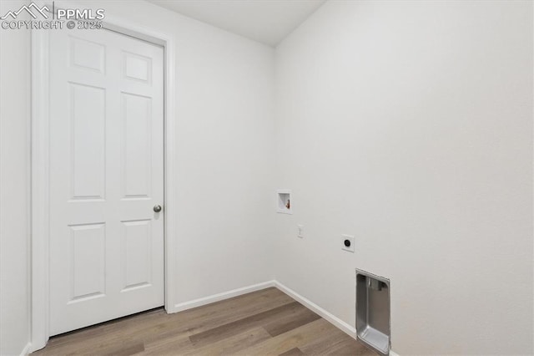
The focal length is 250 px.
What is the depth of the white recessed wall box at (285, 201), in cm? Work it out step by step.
Edges: (284, 190), (284, 213)
Physical span: about 24.2 cm
Span in the image = 213 - 190 = 23 px
Depth = focal length * physical span / span in the image = 250 * 24.2 / 23 = 263.0 cm
